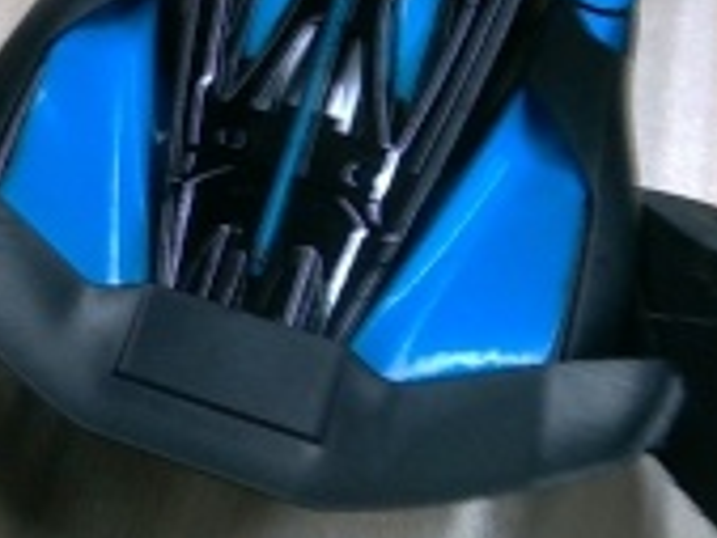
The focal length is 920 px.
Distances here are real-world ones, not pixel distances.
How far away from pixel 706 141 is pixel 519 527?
5.8 centimetres

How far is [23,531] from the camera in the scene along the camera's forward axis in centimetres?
9.6

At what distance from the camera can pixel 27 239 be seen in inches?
2.62

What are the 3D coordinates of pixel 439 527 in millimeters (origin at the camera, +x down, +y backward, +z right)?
(27, -104, 8)

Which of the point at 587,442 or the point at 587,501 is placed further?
the point at 587,501

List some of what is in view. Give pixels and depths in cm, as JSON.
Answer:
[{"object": "blue-and-black toy car", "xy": [350, 95], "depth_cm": 7.9}]

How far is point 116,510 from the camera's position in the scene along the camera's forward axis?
0.323 ft

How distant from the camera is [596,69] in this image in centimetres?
8.6

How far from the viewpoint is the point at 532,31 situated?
0.09 m

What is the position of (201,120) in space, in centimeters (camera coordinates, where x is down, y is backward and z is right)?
(-1.3, -7.8, -1.4)

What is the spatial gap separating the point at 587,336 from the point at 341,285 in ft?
0.06

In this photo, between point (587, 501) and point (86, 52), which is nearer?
point (86, 52)

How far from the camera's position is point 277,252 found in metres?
0.07

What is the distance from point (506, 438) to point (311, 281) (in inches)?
0.72

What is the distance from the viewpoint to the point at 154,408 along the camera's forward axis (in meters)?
0.06

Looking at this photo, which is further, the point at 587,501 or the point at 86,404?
the point at 587,501

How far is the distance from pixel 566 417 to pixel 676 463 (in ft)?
0.09

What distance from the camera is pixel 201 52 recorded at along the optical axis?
0.261 feet
